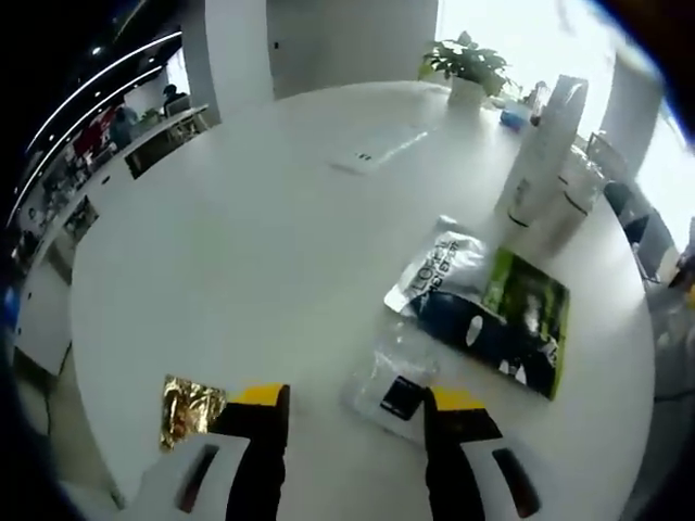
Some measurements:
Find the distance between the round table at (250, 271) and the camera. Answer in a sentence. Answer: The camera is 17.5 centimetres from the round table at (250, 271).
Estimate how far point (171, 259) lies from point (252, 263) in the physical scene. Answer in a sentence. Answer: It comes to 11.0 centimetres.
Point (272, 190): more than 54 centimetres from the lens or not? Answer yes or no. Answer: no
Which one is more in the foreground, point (252, 263) or point (394, 456)? Answer in a sentence. Answer: Point (394, 456) is nearer.
How much farther from the viewer is point (469, 176) than point (377, 202)? Answer in a sentence. Answer: Point (469, 176) is farther by 4.5 centimetres.
